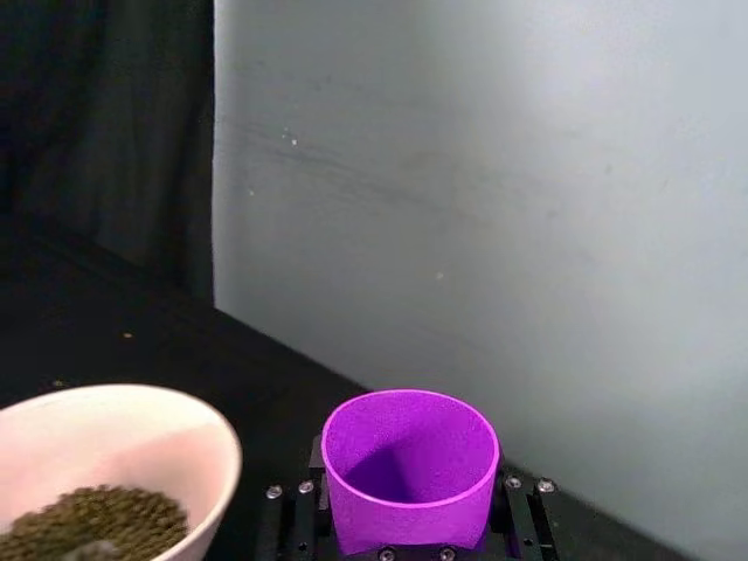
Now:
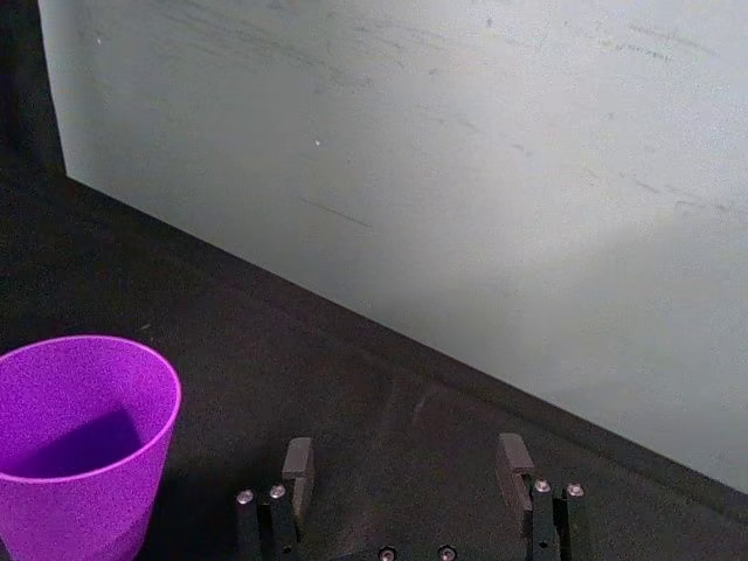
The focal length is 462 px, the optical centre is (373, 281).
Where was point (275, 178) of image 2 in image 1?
[398, 306]
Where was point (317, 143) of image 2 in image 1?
[440, 275]
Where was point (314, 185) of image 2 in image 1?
[437, 313]
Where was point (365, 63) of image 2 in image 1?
[486, 207]
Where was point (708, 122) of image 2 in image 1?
out of view
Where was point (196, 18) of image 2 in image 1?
[335, 174]
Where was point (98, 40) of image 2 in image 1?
[251, 193]
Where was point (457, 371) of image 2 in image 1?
[626, 530]
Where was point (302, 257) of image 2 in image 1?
[422, 380]
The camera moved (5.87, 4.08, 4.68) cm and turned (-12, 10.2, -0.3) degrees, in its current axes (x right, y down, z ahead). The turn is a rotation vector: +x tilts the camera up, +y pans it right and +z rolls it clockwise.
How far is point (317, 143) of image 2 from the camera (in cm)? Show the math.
Match in image 1: (440, 275)
Lens distortion: small
Without the rotation = (440, 275) rotated by (12, -10.2, 0.3) degrees = (358, 177)
Shift in x = 358 − 317 = 41 px
Pixels from centre = 358 − 373 = -15 px
Depth = (focal length × move right − pixels from centre × move ahead) / shift = (462 × 5.87 − (-15) × 4.68) / 41 = (2711.94 − (-70.2)) / 41 = 2782.14 / 41 = 67.9 cm
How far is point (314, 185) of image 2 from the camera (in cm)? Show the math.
Match in image 1: (437, 313)
Lens distortion: small
Without the rotation = (437, 313) rotated by (12, -10.2, 0.3) degrees = (354, 216)
Shift in x = 354 − 314 = 40 px
Pixels from centre = 354 − 373 = -19 px
Depth = (focal length × move right − pixels from centre × move ahead) / shift = (462 × 5.87 − (-19) × 4.68) / 40 = (2711.94 − (-88.92)) / 40 = 2800.86 / 40 = 70.0 cm
